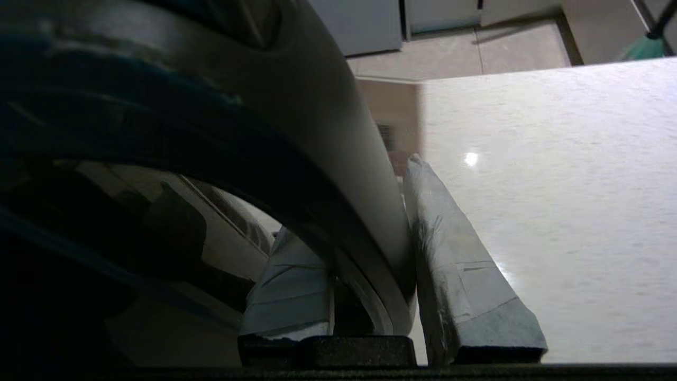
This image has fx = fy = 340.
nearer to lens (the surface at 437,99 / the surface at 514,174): the surface at 514,174
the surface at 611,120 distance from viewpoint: 38 centimeters
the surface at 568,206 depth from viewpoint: 34 centimeters
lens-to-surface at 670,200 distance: 32 centimeters
